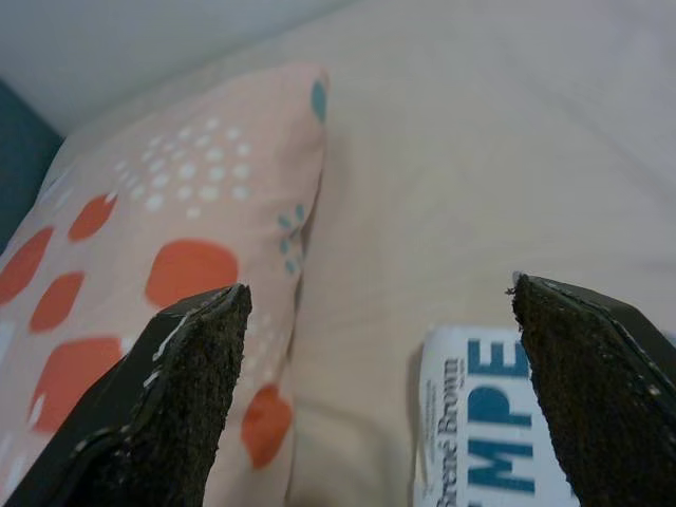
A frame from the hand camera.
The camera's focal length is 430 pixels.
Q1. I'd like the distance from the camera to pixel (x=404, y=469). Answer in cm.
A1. 30

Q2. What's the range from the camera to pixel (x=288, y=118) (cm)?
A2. 40

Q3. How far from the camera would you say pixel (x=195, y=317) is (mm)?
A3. 78

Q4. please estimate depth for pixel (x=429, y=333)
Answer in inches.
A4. 12

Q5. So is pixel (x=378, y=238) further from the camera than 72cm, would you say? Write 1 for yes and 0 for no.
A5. 0

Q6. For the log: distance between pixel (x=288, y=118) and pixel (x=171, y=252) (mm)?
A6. 175

